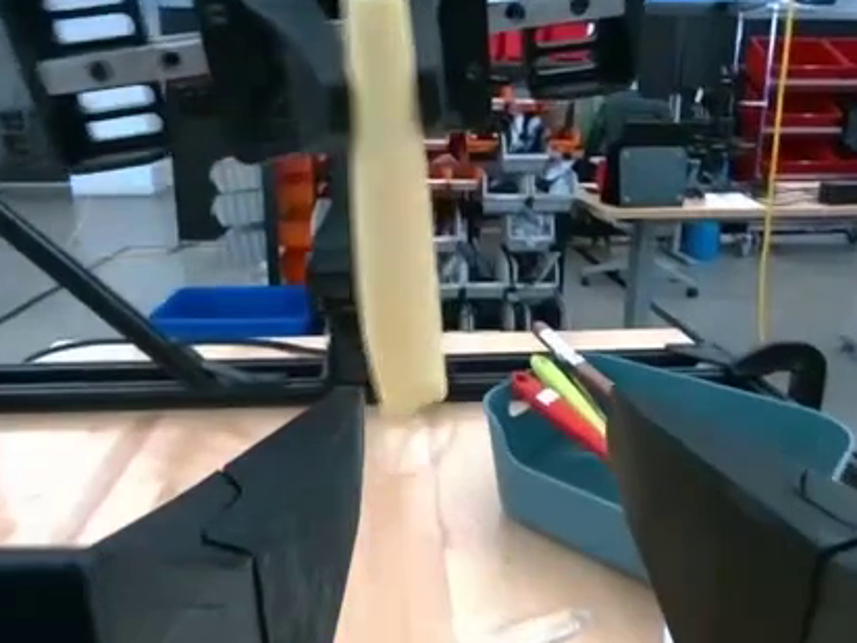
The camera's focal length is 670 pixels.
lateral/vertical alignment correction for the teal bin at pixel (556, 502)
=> Shift 7.1cm to the right and 20.4cm down.
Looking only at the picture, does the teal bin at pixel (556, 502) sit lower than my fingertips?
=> Yes.
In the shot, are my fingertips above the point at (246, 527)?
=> Yes.
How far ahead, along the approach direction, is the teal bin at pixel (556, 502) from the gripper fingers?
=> 24.1cm from the fingertips.
